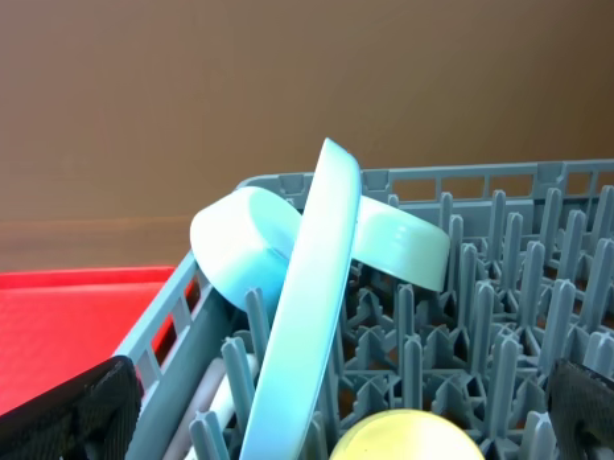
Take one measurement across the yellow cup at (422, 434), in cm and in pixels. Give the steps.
Real size ≈ 4.7 cm
Edge pixels: (345, 434), (466, 434)
Size in pixels = 466 - 345 = 121 px
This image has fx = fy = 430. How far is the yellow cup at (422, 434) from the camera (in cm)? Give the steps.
Depth = focal length × real size / size in pixels = 430 × 4.7 / 121 = 16.7 cm
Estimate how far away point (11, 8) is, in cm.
54.1
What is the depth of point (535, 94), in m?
0.554
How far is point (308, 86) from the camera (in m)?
0.562
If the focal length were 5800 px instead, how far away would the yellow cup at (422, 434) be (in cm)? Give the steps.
Depth = focal length × real size / size in pixels = 5800 × 4.7 / 121 = 225.3 cm
